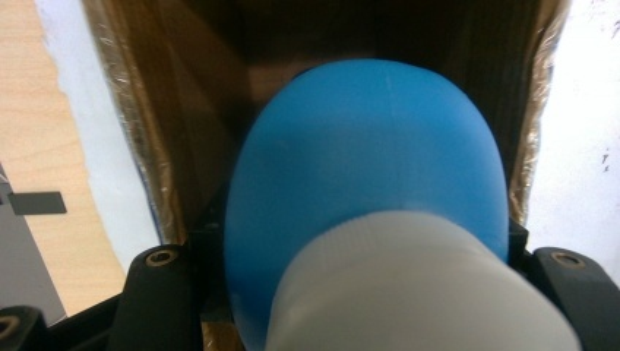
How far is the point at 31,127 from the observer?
251 mm

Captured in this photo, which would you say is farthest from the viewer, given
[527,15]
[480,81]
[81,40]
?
[81,40]

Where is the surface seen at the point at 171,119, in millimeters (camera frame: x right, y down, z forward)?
(-39, -16, 89)

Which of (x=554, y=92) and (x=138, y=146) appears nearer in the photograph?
(x=138, y=146)

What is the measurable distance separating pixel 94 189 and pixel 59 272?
0.11m

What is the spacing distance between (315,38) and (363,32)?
33 millimetres

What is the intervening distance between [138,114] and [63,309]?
1.156ft

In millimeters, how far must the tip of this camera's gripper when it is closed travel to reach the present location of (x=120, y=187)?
224

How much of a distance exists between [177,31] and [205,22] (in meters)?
0.04

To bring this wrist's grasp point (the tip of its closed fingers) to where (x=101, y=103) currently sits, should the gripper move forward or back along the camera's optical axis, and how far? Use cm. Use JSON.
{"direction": "forward", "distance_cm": 12.4}

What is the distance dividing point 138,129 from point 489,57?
95 millimetres

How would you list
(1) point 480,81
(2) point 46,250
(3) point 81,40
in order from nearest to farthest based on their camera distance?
(1) point 480,81 → (3) point 81,40 → (2) point 46,250

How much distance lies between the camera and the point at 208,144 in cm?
11.0

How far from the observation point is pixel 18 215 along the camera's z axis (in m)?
0.28

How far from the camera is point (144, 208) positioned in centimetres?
26.9

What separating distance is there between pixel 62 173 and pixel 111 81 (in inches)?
10.06

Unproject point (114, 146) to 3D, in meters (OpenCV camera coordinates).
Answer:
(-0.155, -0.023, 0.250)

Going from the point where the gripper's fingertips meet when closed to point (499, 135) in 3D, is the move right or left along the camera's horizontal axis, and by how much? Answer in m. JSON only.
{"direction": "right", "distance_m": 0.039}

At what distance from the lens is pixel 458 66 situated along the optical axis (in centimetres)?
10.2

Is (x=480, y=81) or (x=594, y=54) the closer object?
(x=480, y=81)

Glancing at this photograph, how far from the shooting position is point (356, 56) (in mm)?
223

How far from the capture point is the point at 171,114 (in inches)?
3.50

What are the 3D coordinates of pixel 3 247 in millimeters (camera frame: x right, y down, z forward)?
(-282, 66, 290)

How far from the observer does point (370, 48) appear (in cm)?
22.1

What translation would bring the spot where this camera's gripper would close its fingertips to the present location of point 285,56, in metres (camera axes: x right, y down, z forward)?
(-0.027, -0.091, 0.109)

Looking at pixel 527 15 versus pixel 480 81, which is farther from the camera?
pixel 480 81

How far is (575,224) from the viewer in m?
0.28
